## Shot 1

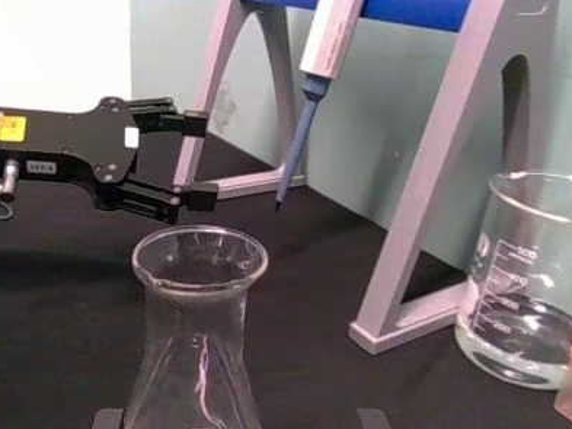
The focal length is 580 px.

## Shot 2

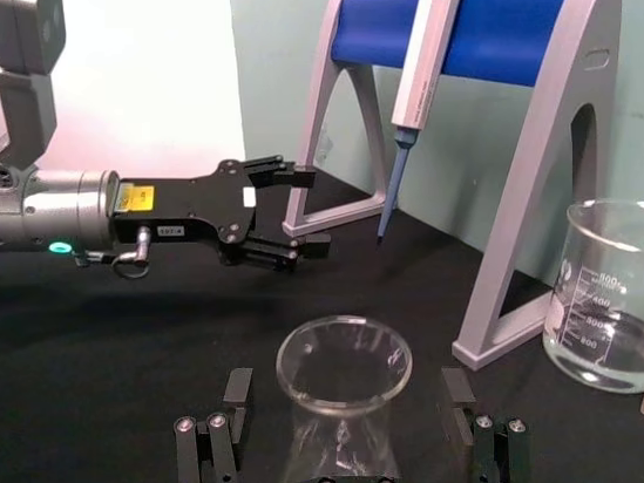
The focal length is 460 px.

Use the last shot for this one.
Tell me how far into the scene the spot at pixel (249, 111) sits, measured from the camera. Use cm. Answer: 100.2
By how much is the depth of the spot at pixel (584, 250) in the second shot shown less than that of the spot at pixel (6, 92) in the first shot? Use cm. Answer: 66.1
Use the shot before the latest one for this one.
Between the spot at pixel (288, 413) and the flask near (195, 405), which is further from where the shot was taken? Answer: spot at pixel (288, 413)
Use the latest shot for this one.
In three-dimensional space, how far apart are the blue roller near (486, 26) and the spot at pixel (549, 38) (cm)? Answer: 5.5
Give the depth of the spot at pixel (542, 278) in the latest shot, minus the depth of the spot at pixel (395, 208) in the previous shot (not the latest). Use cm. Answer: -11.3
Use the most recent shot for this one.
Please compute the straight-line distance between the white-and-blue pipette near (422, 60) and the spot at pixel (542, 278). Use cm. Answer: 25.5
